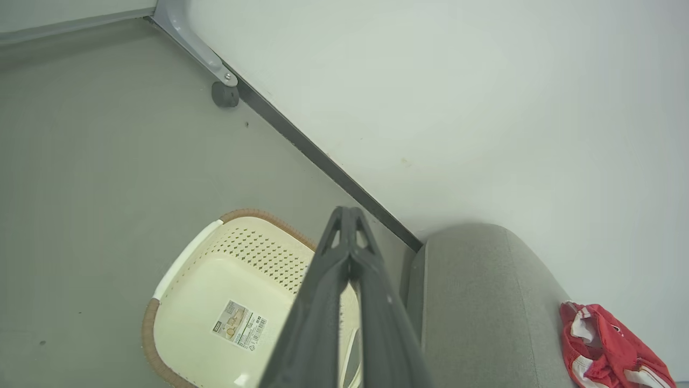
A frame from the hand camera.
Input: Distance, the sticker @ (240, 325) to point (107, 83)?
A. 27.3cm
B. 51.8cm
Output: B. 51.8cm
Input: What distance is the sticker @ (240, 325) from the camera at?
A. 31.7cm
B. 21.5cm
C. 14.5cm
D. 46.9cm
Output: D. 46.9cm
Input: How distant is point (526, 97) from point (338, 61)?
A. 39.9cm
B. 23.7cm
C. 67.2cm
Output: A. 39.9cm
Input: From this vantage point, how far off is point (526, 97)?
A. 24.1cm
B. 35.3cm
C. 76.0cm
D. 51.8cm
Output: D. 51.8cm
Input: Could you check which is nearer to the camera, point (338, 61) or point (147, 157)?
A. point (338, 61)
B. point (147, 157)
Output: B. point (147, 157)
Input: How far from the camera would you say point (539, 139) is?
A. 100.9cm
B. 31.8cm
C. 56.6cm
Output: C. 56.6cm
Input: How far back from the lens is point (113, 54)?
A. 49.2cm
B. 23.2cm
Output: A. 49.2cm
